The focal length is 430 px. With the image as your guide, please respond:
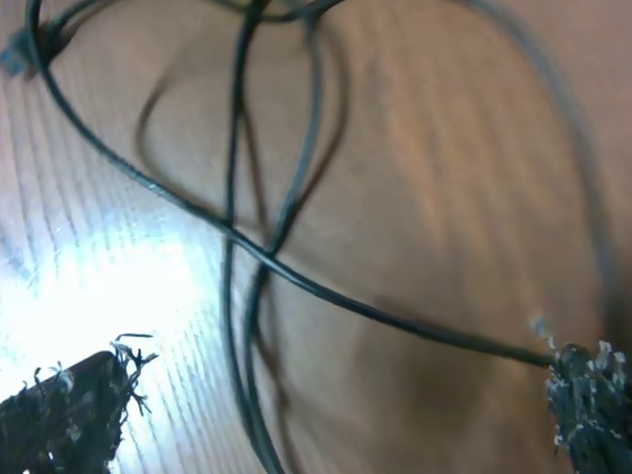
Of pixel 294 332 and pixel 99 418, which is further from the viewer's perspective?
pixel 294 332

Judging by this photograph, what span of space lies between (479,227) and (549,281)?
0.039 meters

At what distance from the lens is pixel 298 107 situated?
213 mm

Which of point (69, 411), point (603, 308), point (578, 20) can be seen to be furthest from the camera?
point (578, 20)

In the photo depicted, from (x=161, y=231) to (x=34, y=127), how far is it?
0.090 m

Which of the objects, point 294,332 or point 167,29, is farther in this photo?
point 167,29

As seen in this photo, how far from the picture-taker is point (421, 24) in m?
0.214

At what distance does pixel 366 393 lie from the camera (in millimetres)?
190

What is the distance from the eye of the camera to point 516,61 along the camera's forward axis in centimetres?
20.7

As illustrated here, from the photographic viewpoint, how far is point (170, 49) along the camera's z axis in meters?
0.224

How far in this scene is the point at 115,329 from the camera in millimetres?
204

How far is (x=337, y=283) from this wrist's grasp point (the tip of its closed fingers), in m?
0.104

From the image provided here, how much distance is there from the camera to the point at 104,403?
0.090m

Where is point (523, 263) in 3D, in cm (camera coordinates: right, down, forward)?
(9.5, 1.2, 19.2)

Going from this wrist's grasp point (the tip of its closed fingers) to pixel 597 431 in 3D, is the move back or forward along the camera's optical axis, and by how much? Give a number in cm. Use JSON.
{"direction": "back", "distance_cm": 2.2}

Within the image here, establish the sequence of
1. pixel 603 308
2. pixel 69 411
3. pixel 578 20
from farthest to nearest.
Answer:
1. pixel 578 20
2. pixel 603 308
3. pixel 69 411

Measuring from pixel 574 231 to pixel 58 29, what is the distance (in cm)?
28.2

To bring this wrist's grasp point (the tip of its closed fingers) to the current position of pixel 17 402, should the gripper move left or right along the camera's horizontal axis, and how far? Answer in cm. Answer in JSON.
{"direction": "left", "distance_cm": 5.3}

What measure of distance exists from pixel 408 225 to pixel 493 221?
0.039 meters

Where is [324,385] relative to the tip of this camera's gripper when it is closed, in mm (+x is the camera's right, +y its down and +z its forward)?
(1, 32, 97)

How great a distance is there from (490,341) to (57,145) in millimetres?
232

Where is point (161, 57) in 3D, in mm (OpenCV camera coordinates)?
(-80, -93, 223)

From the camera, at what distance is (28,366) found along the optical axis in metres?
0.204

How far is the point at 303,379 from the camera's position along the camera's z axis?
0.633 ft

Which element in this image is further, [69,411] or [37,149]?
[37,149]

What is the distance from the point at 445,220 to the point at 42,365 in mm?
201

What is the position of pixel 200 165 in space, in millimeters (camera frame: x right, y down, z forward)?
(-56, -35, 212)
